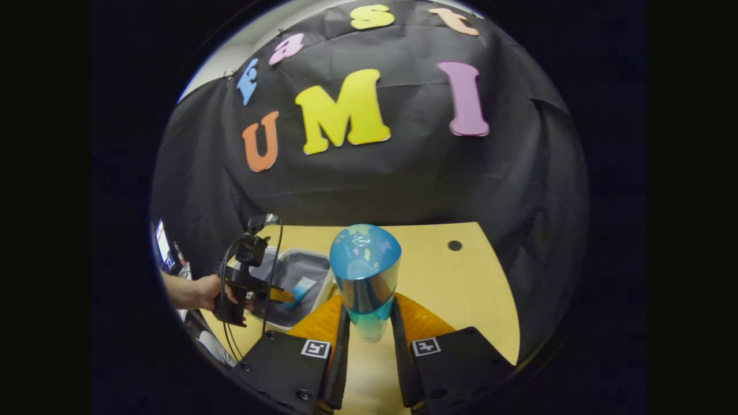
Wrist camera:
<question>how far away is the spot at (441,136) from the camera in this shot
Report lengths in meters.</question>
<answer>0.559</answer>
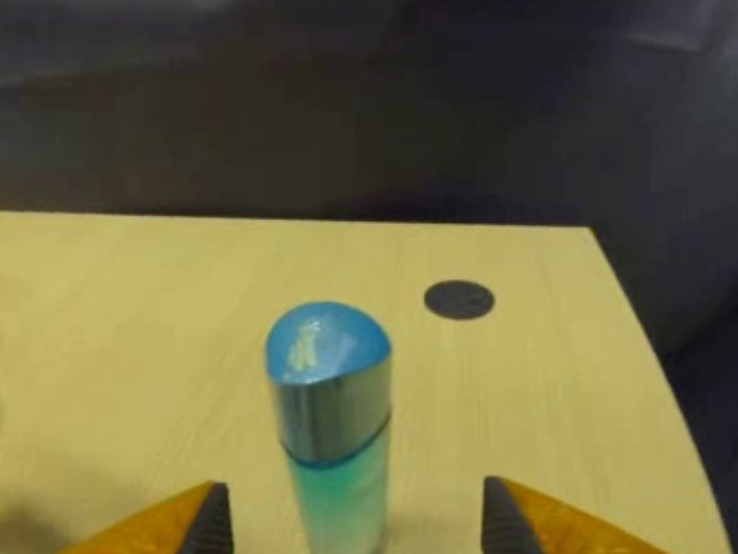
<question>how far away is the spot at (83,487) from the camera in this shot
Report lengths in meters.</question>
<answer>0.338</answer>
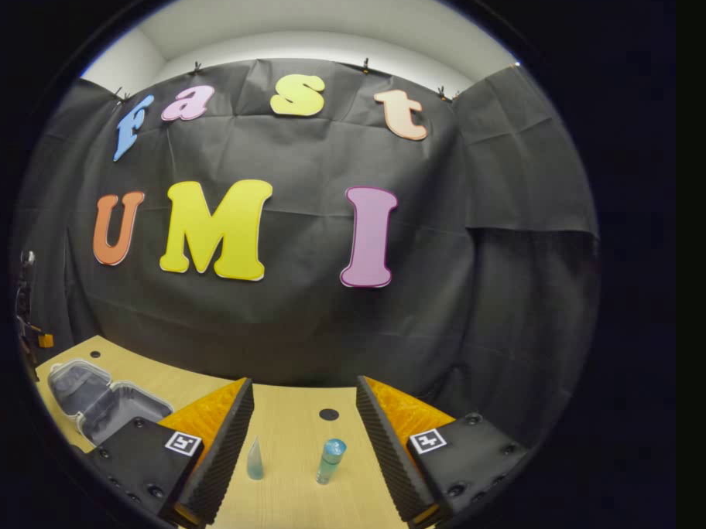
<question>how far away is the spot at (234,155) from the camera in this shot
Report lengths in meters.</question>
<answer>0.646</answer>
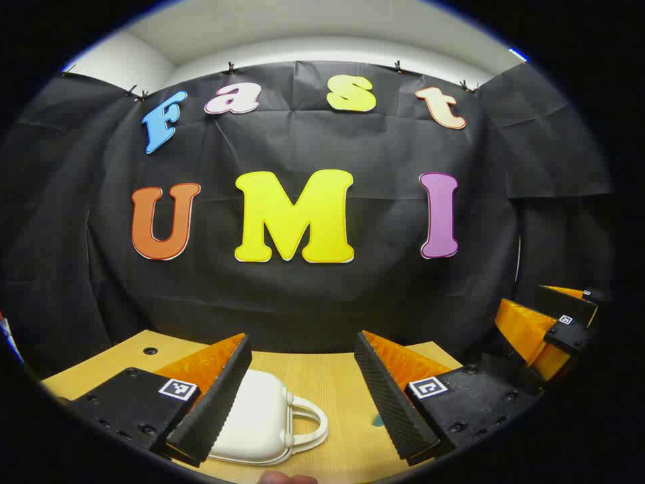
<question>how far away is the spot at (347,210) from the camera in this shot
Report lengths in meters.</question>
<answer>0.585</answer>
